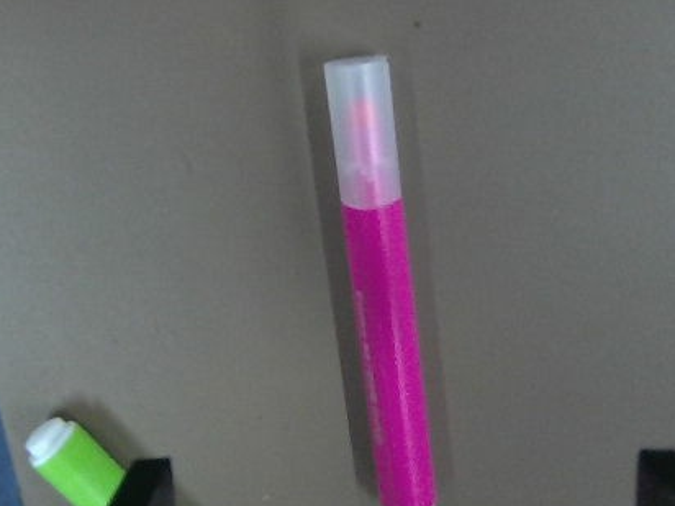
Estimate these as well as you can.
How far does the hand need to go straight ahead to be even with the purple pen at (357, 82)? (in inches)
approximately 1.1 inches
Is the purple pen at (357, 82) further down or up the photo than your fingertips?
up
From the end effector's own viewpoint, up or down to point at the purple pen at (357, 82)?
up
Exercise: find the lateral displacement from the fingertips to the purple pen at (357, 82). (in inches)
0.4 inches left
